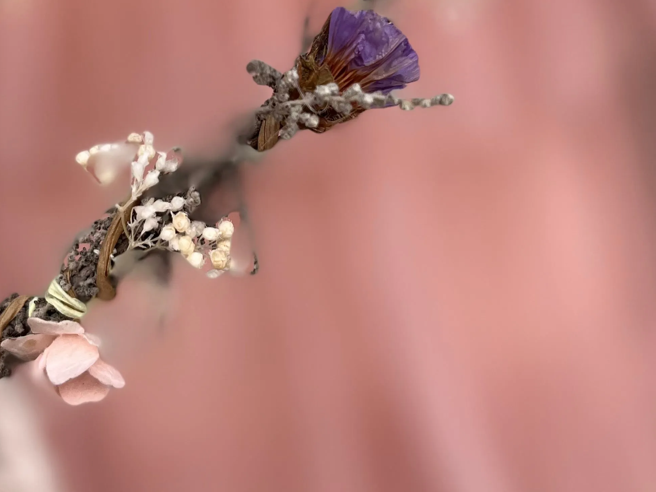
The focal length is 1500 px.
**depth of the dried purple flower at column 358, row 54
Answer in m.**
0.220

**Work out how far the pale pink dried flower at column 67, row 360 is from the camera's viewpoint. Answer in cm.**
23.2

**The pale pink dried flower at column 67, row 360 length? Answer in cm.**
1.9

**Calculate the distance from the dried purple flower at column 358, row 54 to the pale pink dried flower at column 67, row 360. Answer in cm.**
6.5

